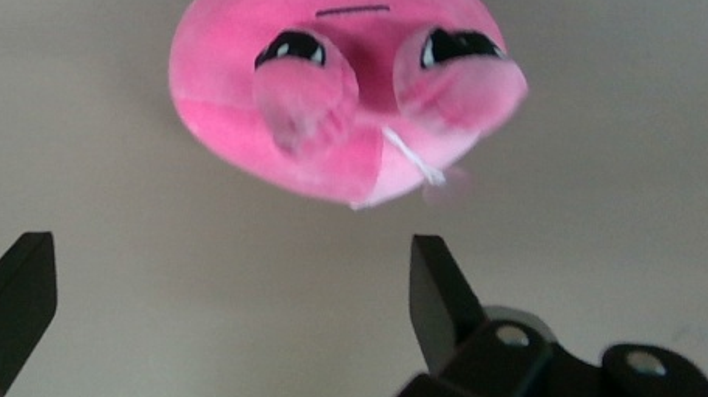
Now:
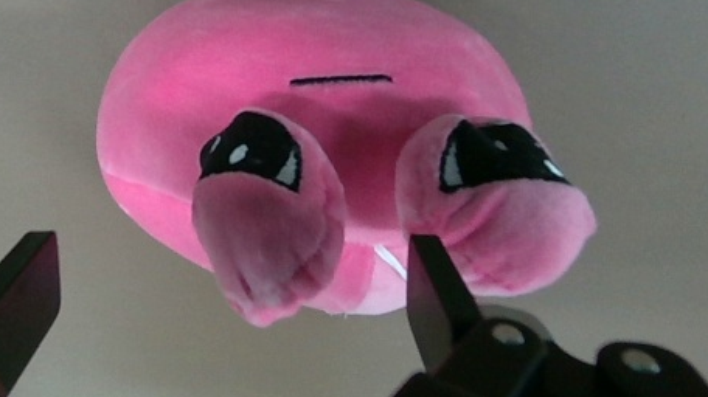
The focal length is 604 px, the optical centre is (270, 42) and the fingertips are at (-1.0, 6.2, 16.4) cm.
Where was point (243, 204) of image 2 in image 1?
[287, 74]
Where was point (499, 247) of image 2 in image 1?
[458, 98]
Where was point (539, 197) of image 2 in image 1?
[485, 65]
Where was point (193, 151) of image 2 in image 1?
[248, 66]
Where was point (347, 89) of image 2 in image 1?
[357, 16]
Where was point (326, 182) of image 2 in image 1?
[345, 70]
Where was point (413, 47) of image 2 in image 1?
out of view
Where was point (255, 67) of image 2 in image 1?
[290, 5]
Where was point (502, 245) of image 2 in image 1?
[460, 97]
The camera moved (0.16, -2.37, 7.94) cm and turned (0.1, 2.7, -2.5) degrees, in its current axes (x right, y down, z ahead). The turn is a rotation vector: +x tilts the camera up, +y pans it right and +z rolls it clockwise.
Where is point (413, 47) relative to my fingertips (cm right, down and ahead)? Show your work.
Match in image 1: out of view, so can't triangulate
Estimated depth: about 21.5 cm
Right of the camera = (x - centre x) * depth / focal length = (413 - 270) * 21.5 / 604 = 5.1 cm
Down from the camera = (y - centre y) * depth / focal length = (47 - 42) * 21.5 / 604 = 0.2 cm
From the fingertips = (right, down, depth) - fingertips = (5.1, 0.2, 21.5) - (-1.0, 6.2, 16.4) = (6.1, -6.0, 5.1) cm
Between the fingers? no
